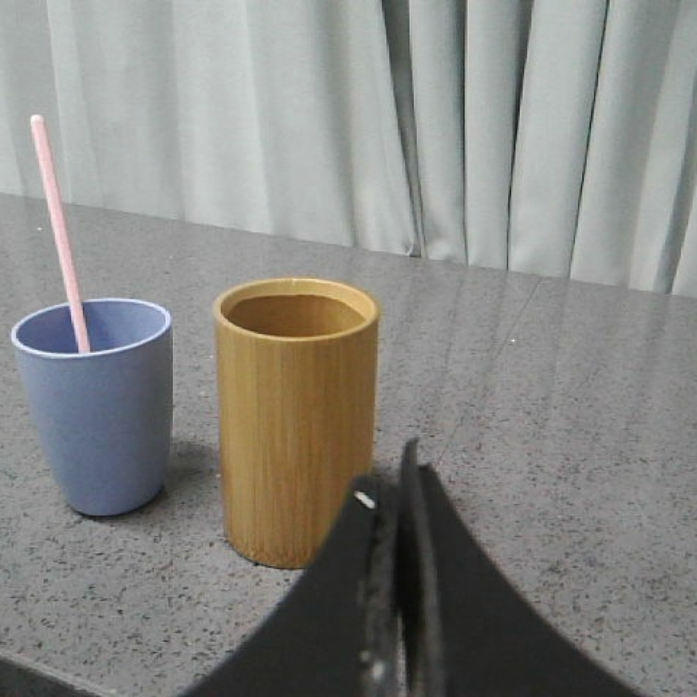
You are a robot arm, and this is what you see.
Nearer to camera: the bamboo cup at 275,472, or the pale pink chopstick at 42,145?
The bamboo cup.
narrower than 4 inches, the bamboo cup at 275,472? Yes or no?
Yes.
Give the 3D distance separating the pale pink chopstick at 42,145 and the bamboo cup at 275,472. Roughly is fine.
0.23 meters.
